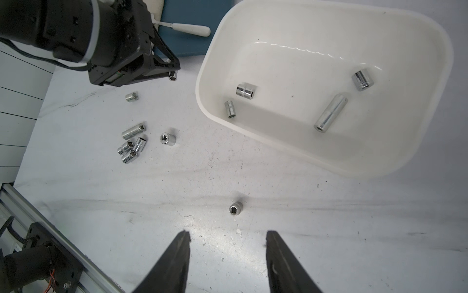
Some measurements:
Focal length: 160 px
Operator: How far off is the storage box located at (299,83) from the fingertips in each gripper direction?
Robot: Right: 10.4 centimetres, up: 5.7 centimetres, forward: 19.7 centimetres.
